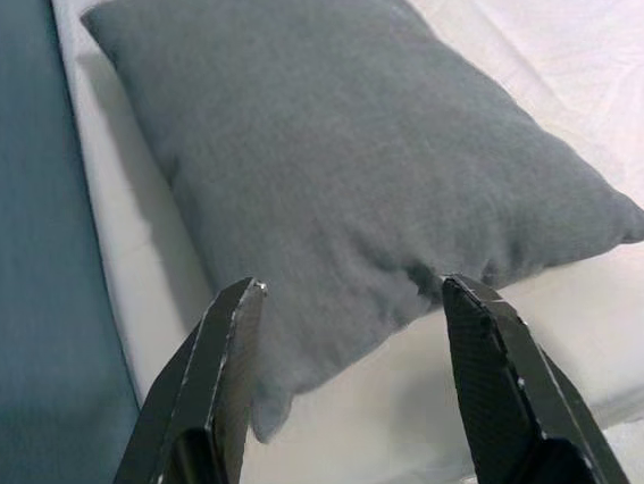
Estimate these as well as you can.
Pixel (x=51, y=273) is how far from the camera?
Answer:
roughly 10.6 in
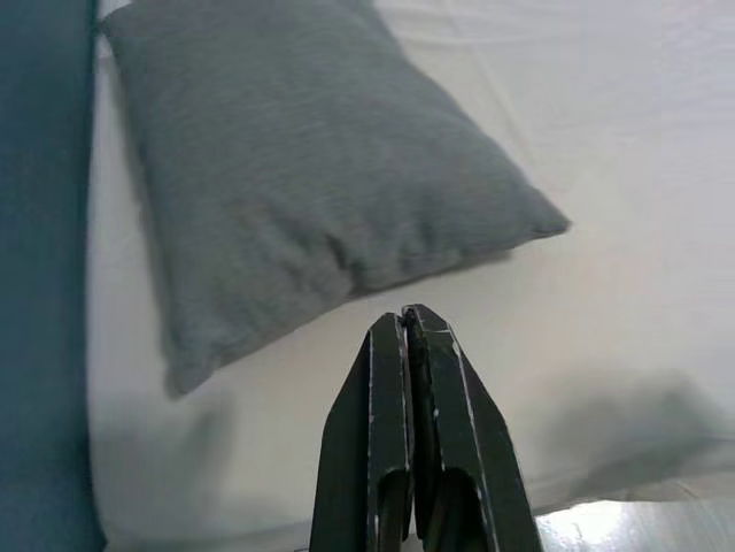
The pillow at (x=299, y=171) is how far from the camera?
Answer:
roughly 10.6 in
